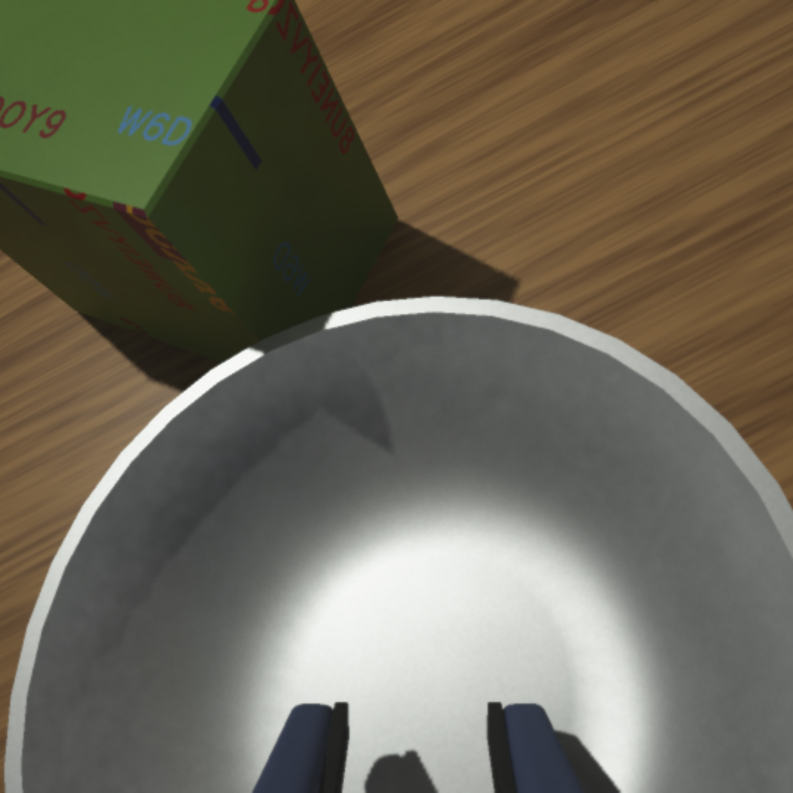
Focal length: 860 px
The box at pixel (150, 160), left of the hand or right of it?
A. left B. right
A
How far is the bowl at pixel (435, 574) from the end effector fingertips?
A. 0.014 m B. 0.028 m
B
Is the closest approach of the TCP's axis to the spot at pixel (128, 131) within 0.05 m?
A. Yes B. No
B
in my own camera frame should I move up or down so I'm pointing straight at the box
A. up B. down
A
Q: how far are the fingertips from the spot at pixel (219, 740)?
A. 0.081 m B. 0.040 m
B
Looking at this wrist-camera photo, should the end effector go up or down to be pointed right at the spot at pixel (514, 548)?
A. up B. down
A
